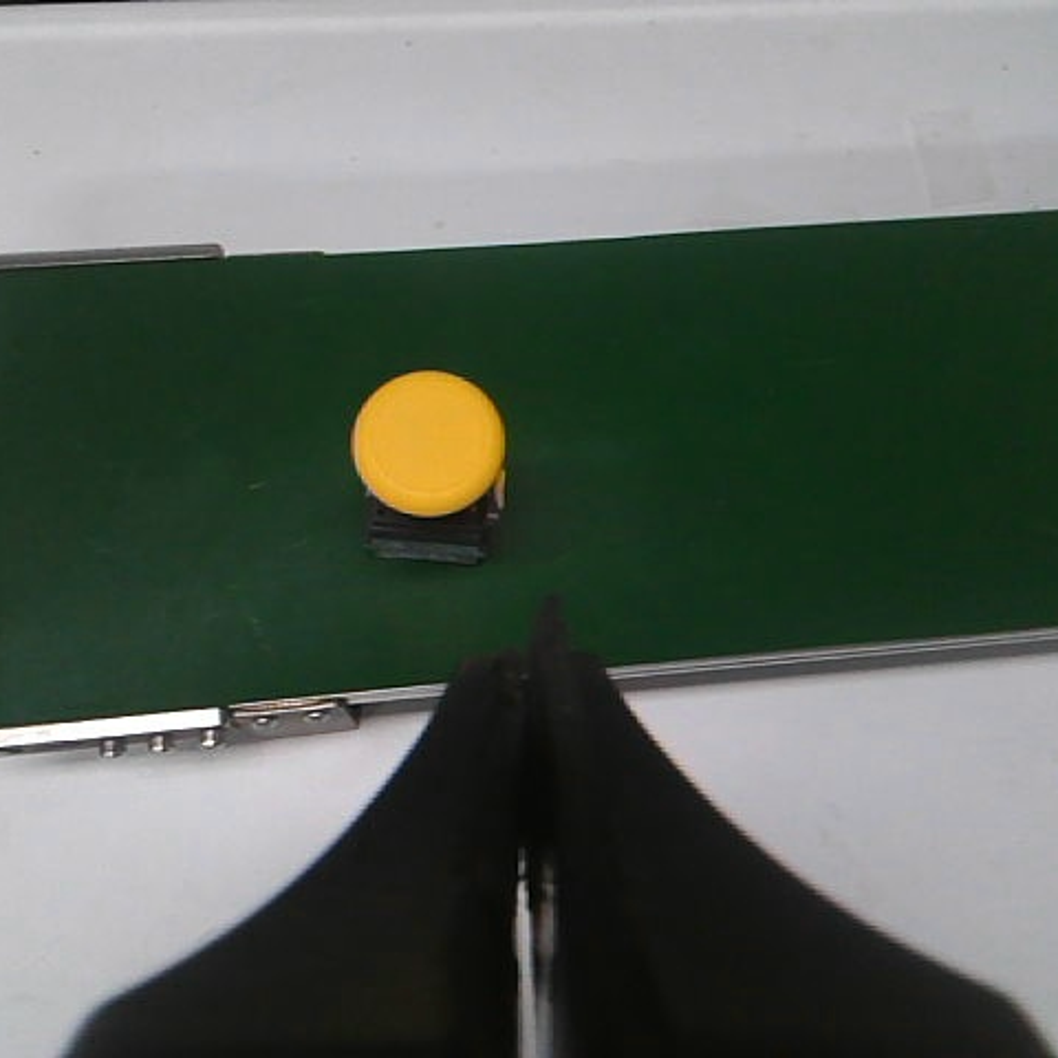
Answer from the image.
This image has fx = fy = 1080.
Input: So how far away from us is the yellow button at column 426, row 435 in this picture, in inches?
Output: 11.4 in.
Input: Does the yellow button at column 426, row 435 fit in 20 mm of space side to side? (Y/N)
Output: N.
